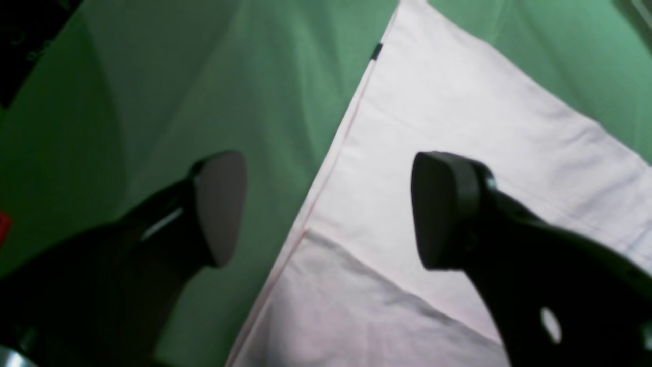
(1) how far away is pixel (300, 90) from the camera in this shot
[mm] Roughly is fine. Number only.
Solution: 246
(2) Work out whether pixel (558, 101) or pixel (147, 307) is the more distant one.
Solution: pixel (558, 101)
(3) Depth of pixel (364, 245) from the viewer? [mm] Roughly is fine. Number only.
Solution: 238
